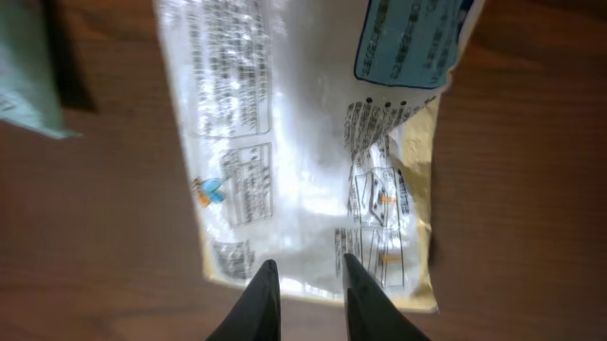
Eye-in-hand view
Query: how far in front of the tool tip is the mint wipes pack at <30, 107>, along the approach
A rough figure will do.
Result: 6 cm
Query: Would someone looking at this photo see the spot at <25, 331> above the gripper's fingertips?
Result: no
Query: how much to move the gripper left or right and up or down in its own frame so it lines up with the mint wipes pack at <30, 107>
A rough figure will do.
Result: left: 12 cm and up: 4 cm
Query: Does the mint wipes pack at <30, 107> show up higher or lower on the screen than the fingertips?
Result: higher
